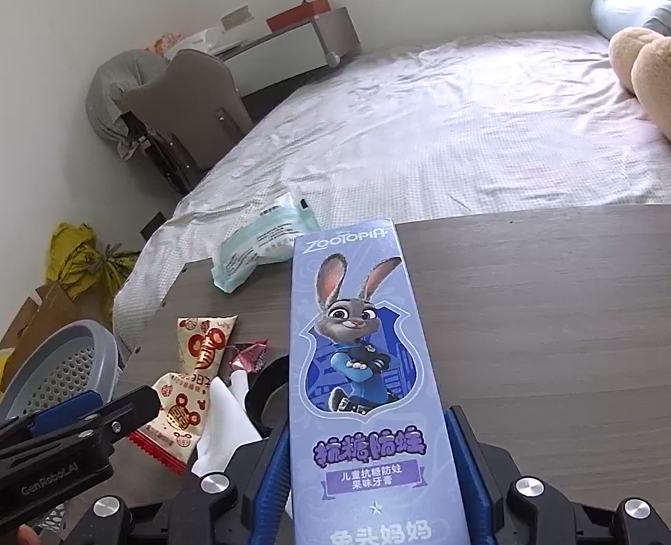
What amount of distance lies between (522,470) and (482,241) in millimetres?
157

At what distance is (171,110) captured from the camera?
121.9 centimetres

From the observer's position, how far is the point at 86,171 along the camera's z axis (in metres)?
1.35

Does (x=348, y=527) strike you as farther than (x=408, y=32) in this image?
No

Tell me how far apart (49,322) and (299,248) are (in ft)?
3.82

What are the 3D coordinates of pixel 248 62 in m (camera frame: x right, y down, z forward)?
(-0.354, -0.832, 1.291)

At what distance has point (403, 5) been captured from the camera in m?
1.33

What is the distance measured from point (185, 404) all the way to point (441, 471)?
17.8 centimetres

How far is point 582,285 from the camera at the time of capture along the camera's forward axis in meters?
0.19

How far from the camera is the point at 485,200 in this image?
43.3 cm

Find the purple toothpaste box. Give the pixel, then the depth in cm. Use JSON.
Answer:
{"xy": [366, 399], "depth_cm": 10.0}

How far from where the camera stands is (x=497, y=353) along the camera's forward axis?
0.18 metres

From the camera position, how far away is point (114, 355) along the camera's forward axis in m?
0.33

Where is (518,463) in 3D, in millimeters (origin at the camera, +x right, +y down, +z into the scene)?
(79, 82, 134)

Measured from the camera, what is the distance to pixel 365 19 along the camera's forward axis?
1.43 m

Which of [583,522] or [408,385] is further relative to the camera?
[408,385]

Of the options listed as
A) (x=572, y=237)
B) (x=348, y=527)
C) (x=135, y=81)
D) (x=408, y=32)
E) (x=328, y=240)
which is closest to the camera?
(x=348, y=527)

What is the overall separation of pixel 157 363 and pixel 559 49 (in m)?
1.33
